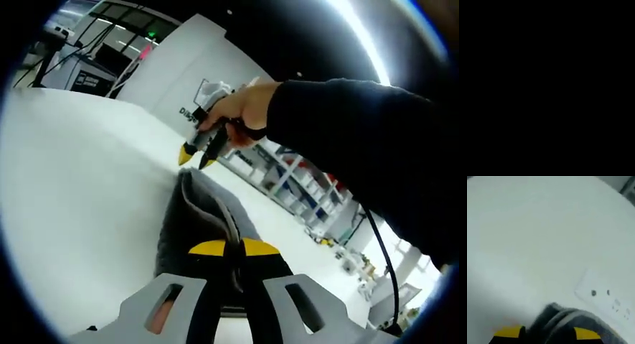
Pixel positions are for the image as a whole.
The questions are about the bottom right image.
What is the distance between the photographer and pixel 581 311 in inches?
4.97

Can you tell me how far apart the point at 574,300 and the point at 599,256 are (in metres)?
0.105

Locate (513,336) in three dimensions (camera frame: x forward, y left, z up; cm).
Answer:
(7.7, 3.1, -6.4)

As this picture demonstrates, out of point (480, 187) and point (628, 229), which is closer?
point (480, 187)

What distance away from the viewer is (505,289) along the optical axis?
146mm

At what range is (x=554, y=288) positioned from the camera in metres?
0.165

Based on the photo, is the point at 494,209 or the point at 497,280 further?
the point at 494,209

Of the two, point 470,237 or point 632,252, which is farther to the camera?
point 632,252

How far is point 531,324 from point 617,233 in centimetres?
29.9

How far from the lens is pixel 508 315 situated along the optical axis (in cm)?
13.2

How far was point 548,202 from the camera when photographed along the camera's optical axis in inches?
9.62

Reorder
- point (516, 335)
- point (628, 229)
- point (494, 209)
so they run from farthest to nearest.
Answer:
point (628, 229), point (494, 209), point (516, 335)

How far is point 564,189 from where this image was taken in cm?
29.1

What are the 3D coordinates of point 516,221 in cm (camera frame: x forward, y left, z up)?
(19.8, 6.3, 7.4)

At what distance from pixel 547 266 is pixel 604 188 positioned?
1.615 feet

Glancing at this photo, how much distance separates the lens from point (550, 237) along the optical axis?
0.201 meters

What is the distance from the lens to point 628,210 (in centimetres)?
38.9

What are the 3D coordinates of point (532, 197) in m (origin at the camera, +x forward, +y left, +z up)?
(0.241, 0.041, 0.151)

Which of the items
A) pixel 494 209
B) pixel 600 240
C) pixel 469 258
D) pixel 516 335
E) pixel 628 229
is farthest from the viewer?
pixel 628 229

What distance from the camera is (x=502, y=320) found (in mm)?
127

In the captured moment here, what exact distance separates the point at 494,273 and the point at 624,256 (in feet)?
0.915

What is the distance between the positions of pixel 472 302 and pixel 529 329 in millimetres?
90

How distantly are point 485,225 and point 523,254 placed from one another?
9.8cm
